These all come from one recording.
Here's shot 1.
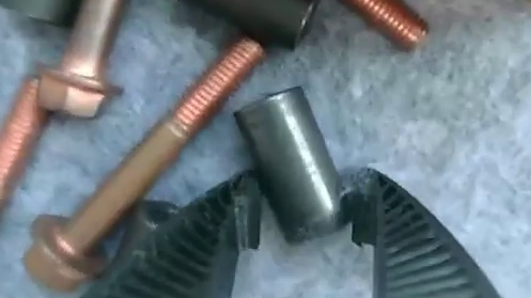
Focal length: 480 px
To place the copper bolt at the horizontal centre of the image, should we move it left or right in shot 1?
Right.
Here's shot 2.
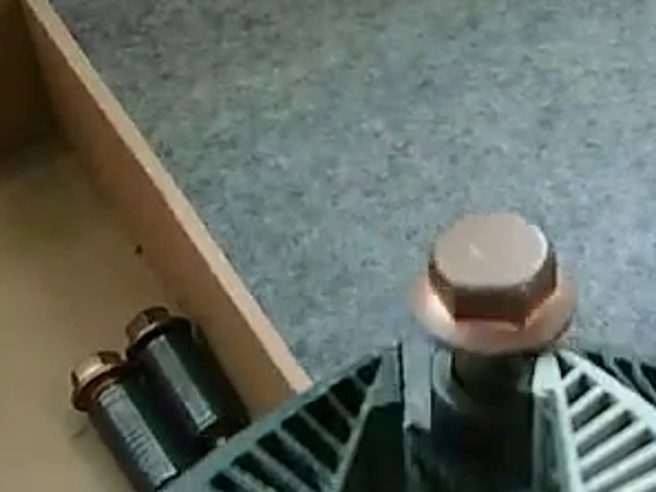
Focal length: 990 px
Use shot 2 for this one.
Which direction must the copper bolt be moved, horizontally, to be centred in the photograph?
Left.
